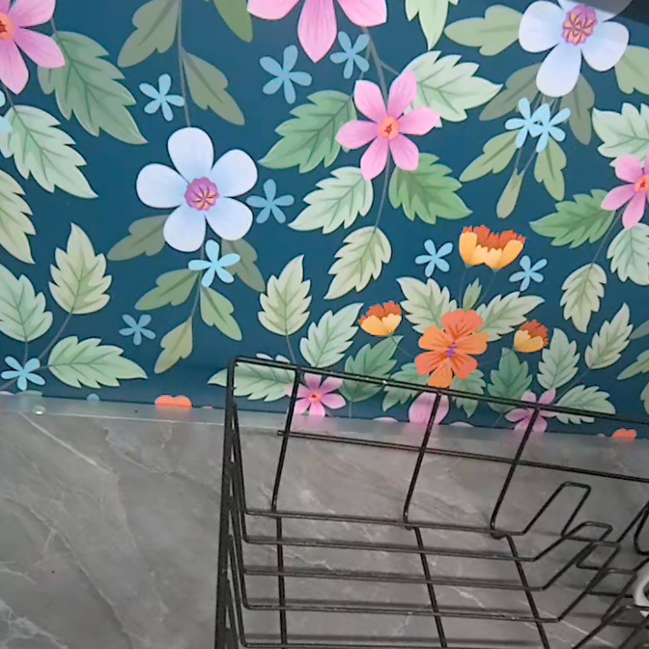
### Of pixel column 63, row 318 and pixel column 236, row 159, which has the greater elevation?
Pixel column 236, row 159.

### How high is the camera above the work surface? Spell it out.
Fifteen inches.

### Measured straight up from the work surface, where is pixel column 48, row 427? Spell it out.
Zero inches.

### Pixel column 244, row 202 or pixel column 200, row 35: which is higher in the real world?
Pixel column 200, row 35.

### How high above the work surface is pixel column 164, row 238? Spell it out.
Five inches.

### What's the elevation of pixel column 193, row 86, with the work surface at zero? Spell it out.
Ten inches.

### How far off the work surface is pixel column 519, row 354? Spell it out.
Three inches.

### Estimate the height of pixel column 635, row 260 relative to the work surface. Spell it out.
Seven inches.

